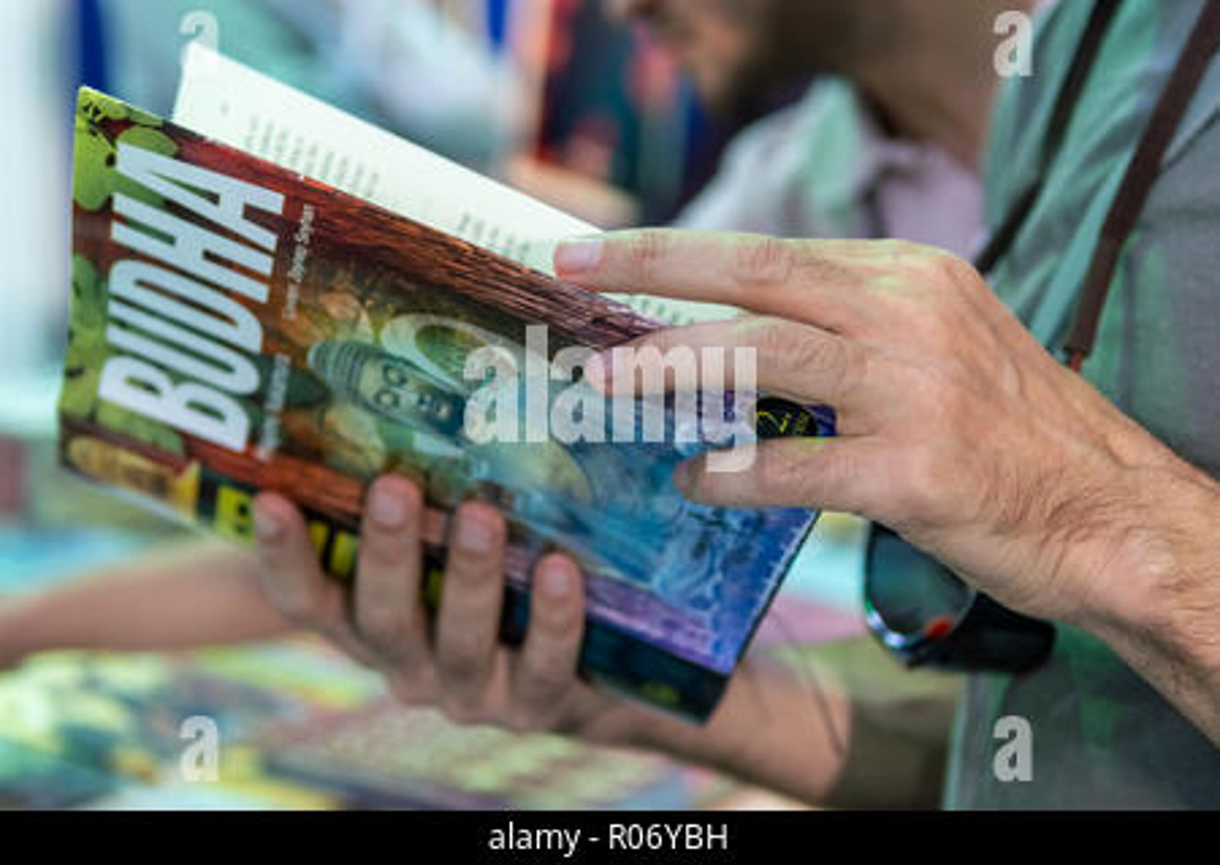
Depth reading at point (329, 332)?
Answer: From the viewpoint of this photo, point (329, 332) is 476 mm away.
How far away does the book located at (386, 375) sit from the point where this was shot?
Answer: The z-distance from the camera to the book located at (386, 375) is 486 mm.
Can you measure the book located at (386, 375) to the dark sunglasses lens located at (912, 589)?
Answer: The segment joining the book located at (386, 375) and the dark sunglasses lens located at (912, 589) has a length of 163 mm.
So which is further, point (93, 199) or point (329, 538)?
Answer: From the camera's viewpoint, the farther of point (93, 199) and point (329, 538) is point (329, 538).
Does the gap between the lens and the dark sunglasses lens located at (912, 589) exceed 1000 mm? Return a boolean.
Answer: false
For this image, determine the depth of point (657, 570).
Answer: The estimated depth of point (657, 570) from the camera is 506 mm.
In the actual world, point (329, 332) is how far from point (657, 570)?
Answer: Point (657, 570) lies at a distance from point (329, 332) of about 112 mm.
